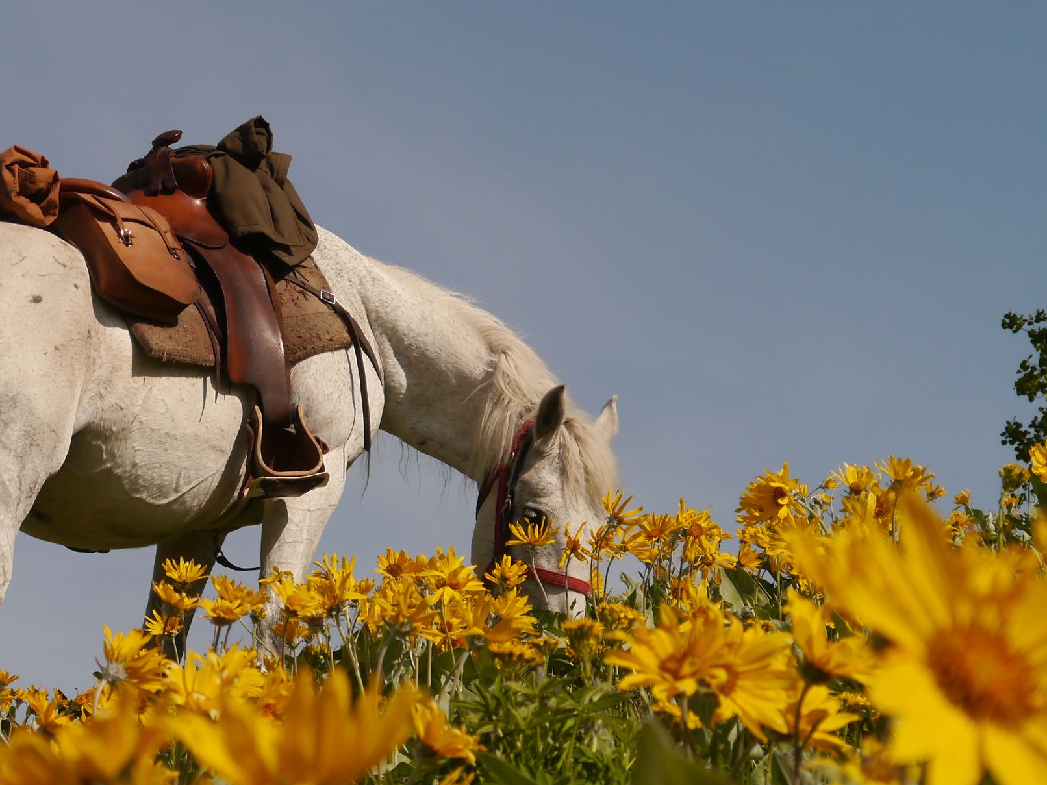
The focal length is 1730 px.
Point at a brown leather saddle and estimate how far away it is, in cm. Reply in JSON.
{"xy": [233, 320], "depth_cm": 391.3}
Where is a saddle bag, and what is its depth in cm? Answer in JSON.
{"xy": [126, 250], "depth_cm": 366.7}
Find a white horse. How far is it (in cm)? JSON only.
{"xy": [84, 436], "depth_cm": 371.9}
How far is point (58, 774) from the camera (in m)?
1.116
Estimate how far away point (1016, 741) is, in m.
1.067
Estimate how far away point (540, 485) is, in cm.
473.1
